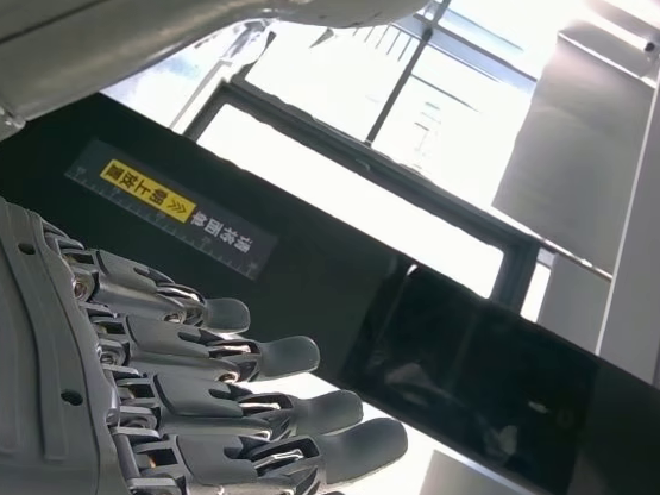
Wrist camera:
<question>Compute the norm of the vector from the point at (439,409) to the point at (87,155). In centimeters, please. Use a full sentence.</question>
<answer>As the crow flies, the point at (439,409) to the point at (87,155) is 37.5cm.</answer>
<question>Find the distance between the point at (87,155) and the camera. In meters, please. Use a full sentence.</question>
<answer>The camera sees the point at (87,155) at a depth of 0.442m.</answer>
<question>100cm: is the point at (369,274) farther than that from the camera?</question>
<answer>No.</answer>
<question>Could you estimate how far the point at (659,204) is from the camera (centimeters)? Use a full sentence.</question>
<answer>Measured from the camera, the point at (659,204) is 259.8cm away.</answer>
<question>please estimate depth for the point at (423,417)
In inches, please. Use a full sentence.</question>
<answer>The estimated depth of the point at (423,417) from the camera is 16.7in.</answer>
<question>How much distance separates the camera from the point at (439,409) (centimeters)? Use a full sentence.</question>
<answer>The estimated depth of the point at (439,409) from the camera is 42.9cm.</answer>
